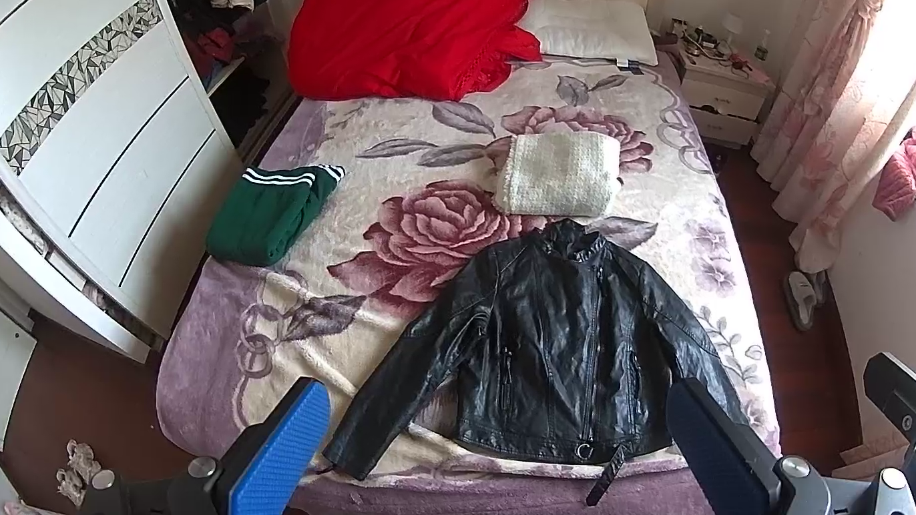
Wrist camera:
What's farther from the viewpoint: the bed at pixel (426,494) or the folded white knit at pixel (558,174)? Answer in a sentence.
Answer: Of the bed at pixel (426,494) and the folded white knit at pixel (558,174), the camera is farther from the folded white knit.
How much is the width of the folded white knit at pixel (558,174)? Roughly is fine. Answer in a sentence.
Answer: For the folded white knit at pixel (558,174), the width is 30 cm.
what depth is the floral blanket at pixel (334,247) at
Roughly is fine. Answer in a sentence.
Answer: From where the picture was taken, the floral blanket at pixel (334,247) is about 94 cm away.
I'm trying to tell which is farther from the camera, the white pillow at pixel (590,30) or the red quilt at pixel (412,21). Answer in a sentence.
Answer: Comparing how far the white pillow at pixel (590,30) and the red quilt at pixel (412,21) are from the camera, the farther is the white pillow.
